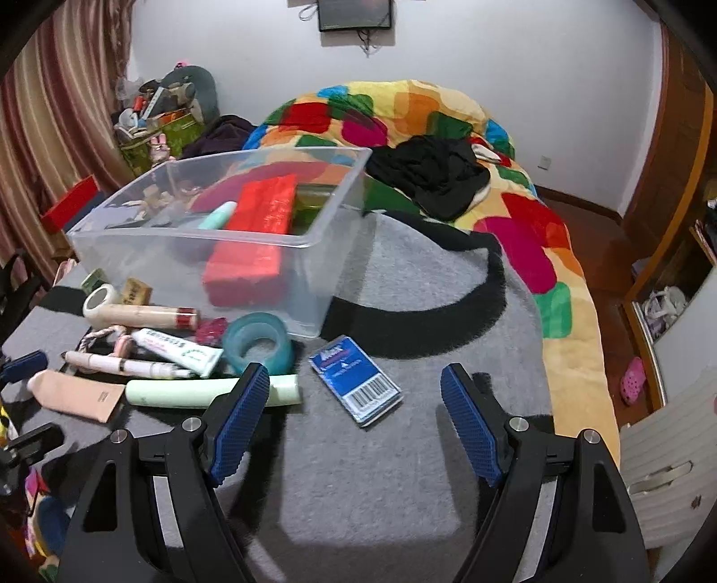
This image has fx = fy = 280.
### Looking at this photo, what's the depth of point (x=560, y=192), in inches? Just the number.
57.4

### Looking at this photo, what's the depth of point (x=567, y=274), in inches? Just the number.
14.1

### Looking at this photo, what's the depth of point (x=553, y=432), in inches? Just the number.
4.5

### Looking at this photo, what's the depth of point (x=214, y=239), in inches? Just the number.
4.8

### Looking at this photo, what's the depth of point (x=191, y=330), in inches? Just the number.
6.3

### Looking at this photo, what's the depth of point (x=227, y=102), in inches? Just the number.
53.7

